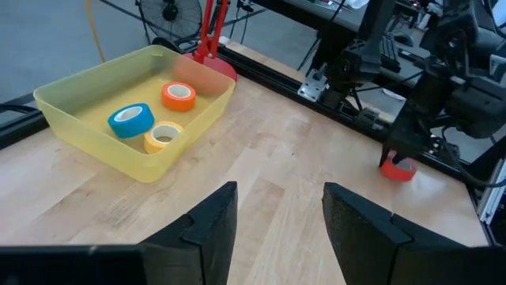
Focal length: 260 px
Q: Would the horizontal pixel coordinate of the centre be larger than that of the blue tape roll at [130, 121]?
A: yes
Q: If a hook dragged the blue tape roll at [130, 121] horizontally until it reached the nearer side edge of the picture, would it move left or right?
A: left
